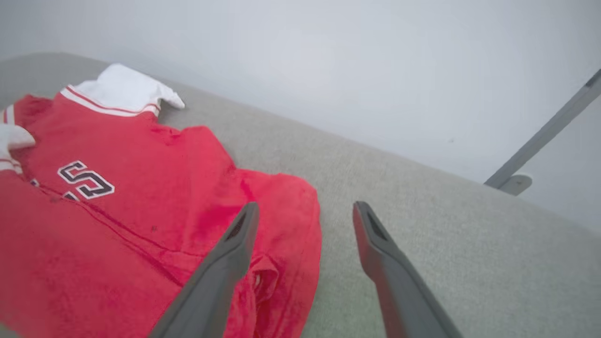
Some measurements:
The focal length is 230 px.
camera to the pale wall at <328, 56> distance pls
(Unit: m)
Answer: 0.392
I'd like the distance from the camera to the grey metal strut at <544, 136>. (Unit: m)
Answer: 0.367
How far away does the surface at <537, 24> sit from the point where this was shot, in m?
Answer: 0.271
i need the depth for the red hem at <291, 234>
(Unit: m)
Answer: 0.184
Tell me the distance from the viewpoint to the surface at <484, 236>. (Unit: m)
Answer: 0.233
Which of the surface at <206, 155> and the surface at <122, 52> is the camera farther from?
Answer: surface at <122, 52>
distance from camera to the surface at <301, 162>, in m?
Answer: 0.272
